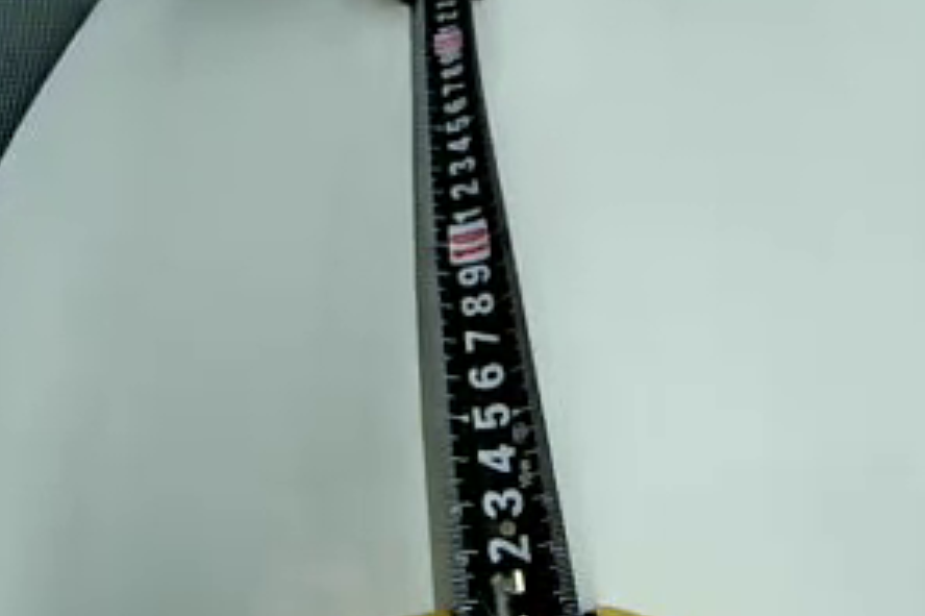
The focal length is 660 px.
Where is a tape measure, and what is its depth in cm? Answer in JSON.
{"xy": [510, 592], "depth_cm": 11.8}
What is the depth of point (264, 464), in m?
0.14
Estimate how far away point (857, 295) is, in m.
0.18
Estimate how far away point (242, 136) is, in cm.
20.4
